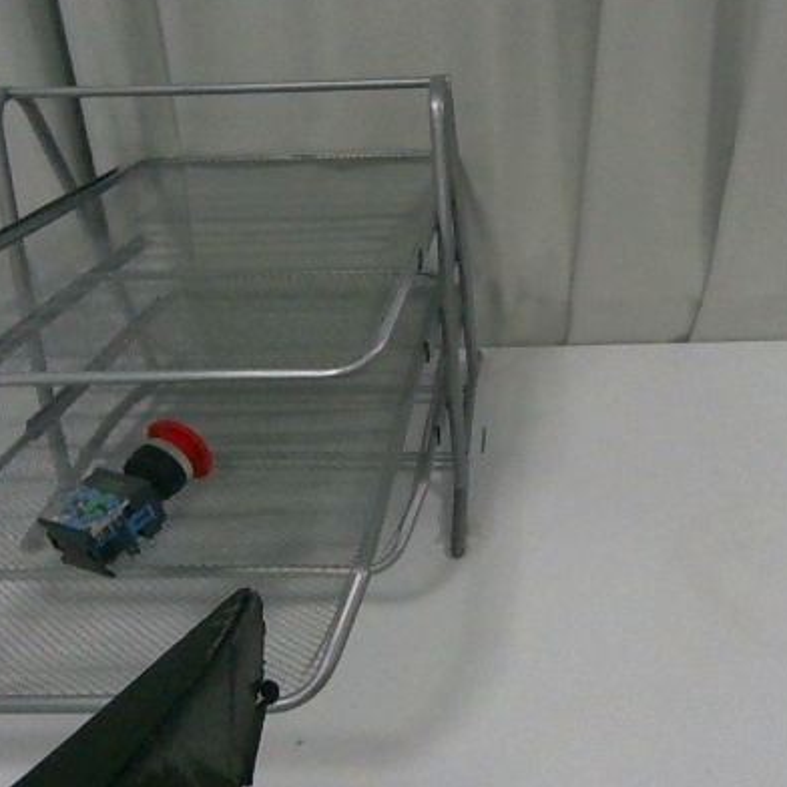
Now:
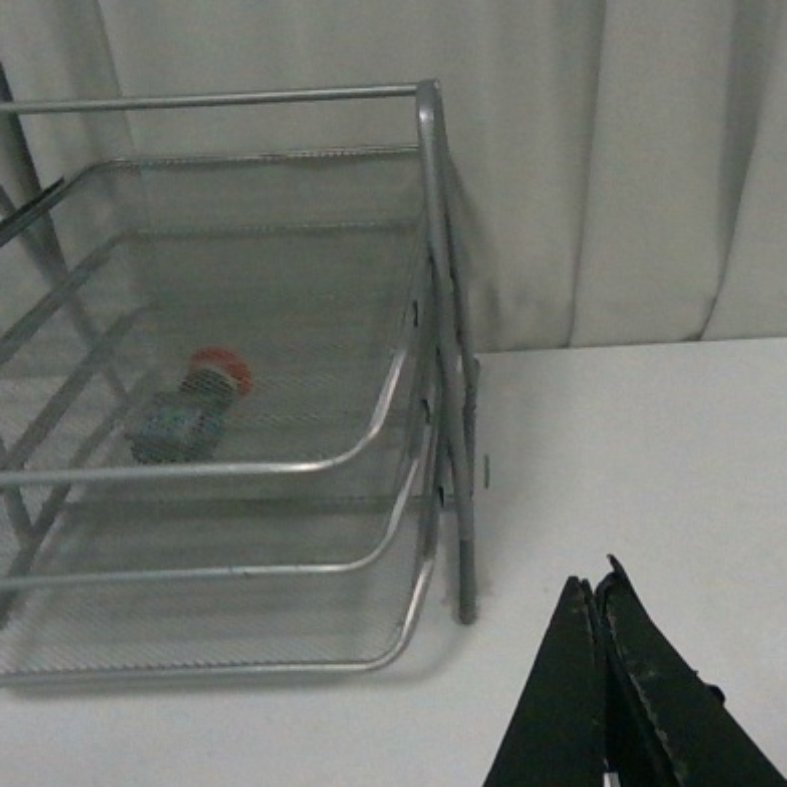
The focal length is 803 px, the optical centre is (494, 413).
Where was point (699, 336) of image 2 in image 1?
[687, 337]
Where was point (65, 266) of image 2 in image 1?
[111, 246]
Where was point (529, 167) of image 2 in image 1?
[530, 172]
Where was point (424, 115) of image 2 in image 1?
[436, 104]
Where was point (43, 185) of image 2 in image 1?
[98, 173]
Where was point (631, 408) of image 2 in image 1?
[619, 393]
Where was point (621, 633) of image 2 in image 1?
on the gripper
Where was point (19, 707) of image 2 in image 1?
[51, 610]
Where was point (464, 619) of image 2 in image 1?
[455, 553]
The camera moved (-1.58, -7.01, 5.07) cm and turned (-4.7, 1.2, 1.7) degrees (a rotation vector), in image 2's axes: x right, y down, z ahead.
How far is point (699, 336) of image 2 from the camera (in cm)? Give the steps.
In image 1: (687, 337)
Lens distortion: small
Without the rotation = (687, 337) rotated by (4.7, -1.2, -1.7) degrees = (668, 265)
Shift in y = 265 - 336 = -71 px
Pixels from centre = 265 - 413 = -148 px
Depth = (focal length * move down - pixels from centre * move ahead) / shift = (803 * (-7.01) - (-148) * 5.07) / (-71) = (-5629.03 - (-750.36)) / (-71) = -4878.67 / (-71) = 68.7 cm
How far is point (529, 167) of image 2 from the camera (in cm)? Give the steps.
In image 1: (530, 172)
Lens distortion: small
Without the rotation = (530, 172) rotated by (4.7, -1.2, -1.7) degrees = (506, 98)
Shift in y = 98 - 167 = -69 px
Pixels from centre = 98 - 413 = -315 px
Depth = (focal length * move down - pixels from centre * move ahead) / shift = (803 * (-7.01) - (-315) * 5.07) / (-69) = (-5629.03 - (-1597.05)) / (-69) = -4031.98 / (-69) = 58.4 cm
